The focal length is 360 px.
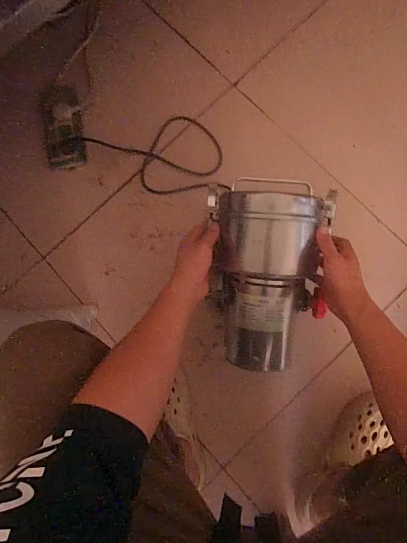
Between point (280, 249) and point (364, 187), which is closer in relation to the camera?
point (280, 249)

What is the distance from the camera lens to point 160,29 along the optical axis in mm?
840

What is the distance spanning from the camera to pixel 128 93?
833 mm

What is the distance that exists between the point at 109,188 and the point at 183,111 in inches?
9.91

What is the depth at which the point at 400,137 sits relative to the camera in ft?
2.583

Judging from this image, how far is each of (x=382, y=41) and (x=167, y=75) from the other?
51.2cm

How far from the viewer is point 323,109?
79.5 centimetres

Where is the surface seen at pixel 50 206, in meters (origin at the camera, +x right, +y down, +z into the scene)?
(-0.350, -0.149, 0.823)

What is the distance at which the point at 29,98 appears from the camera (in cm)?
76.8

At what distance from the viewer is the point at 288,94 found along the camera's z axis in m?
0.812

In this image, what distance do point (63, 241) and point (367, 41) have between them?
852 millimetres

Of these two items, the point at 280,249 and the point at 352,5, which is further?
the point at 352,5

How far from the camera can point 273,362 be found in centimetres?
59.7

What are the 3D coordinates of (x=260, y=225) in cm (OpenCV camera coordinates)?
(8.8, -7.1, 54.9)

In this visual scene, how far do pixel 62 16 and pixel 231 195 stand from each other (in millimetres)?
623

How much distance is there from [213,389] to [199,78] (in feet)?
2.338

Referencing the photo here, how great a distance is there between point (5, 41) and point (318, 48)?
68.0 centimetres

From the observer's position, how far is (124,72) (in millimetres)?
839

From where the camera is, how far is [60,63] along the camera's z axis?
2.663 ft

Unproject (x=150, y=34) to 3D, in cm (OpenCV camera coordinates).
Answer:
(-12.8, -56.9, 84.1)

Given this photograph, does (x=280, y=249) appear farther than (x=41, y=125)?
No
